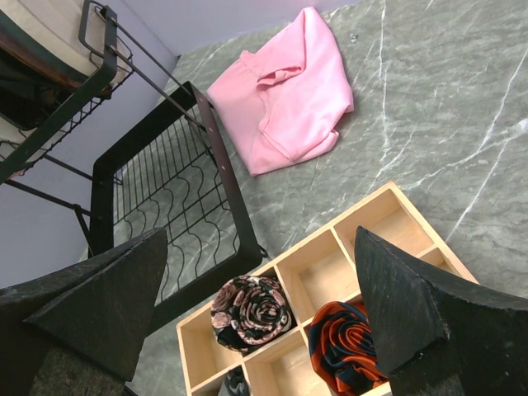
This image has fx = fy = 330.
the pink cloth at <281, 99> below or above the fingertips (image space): above
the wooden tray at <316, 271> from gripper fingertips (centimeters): 25.4
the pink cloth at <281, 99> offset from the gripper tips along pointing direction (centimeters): 37.3
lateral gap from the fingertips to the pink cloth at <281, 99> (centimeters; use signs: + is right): +2.1
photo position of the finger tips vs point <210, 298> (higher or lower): higher
